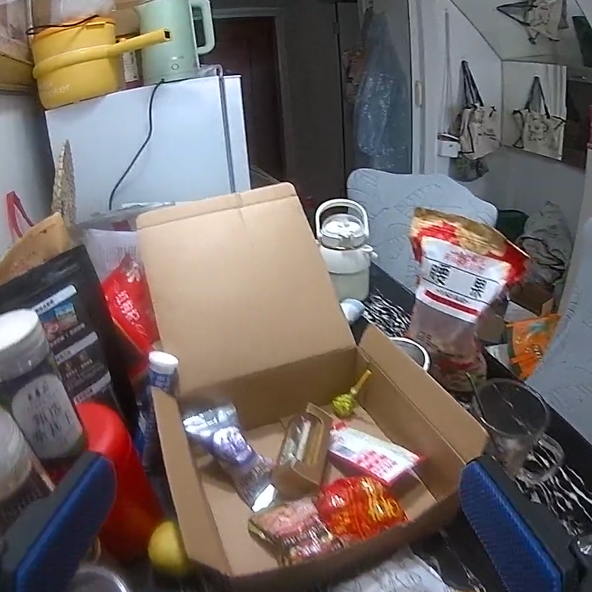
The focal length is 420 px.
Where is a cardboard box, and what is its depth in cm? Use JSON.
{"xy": [249, 314], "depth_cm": 50.5}
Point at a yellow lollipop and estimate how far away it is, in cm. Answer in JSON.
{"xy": [343, 403], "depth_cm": 52.5}
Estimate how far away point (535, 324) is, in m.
1.500
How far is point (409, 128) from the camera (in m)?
1.892
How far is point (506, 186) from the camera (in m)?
2.147
